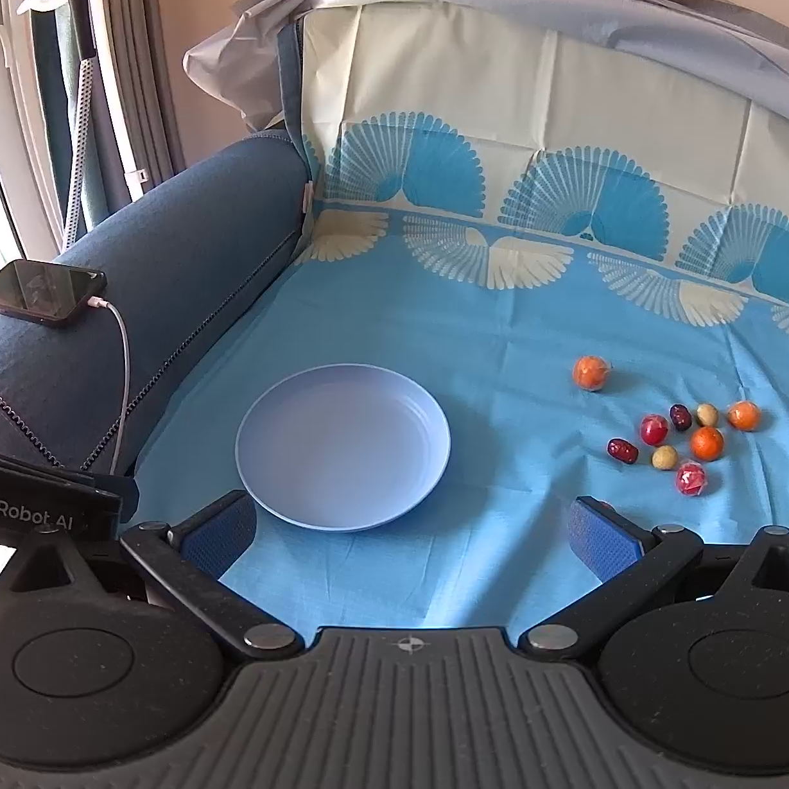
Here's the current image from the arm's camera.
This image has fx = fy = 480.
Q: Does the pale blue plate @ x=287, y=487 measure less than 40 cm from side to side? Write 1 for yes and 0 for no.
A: 1
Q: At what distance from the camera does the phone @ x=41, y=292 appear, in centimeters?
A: 35.4 cm
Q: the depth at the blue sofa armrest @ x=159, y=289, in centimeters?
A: 44.8 cm
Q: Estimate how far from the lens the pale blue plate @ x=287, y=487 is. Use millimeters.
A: 402 mm
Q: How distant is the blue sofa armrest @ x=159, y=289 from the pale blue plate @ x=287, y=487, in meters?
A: 0.250 m
